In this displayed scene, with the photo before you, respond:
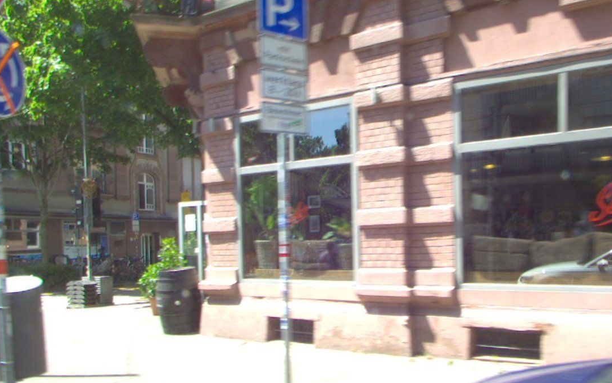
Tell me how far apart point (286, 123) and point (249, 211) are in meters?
3.78

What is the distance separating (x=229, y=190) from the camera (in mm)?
8307

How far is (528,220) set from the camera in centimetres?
1100

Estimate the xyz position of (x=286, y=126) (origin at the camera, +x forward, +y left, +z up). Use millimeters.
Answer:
(4713, 145, 506)

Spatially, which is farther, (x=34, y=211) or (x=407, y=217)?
(x=34, y=211)

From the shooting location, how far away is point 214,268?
8351 mm

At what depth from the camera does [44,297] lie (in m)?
18.7

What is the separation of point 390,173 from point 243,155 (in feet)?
8.75

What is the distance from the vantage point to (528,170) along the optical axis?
11056 millimetres

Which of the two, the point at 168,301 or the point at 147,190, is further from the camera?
the point at 147,190

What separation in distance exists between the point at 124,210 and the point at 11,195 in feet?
20.2

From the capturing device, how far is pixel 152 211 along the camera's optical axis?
114 feet

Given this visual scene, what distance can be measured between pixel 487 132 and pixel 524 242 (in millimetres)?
4253

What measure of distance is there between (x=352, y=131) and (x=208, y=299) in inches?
132

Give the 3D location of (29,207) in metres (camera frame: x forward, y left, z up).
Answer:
(29.09, 13.59, -0.83)

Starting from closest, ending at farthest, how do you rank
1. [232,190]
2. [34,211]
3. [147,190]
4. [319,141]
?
[232,190] < [319,141] < [34,211] < [147,190]

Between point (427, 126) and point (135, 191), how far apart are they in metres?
29.8

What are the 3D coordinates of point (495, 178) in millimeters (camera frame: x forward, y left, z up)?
(11533, -4019, 270)

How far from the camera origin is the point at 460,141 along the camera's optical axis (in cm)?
683

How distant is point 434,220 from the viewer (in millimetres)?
6367

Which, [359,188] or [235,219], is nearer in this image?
[359,188]

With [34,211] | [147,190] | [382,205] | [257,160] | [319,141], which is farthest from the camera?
[147,190]

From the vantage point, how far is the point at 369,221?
675 centimetres
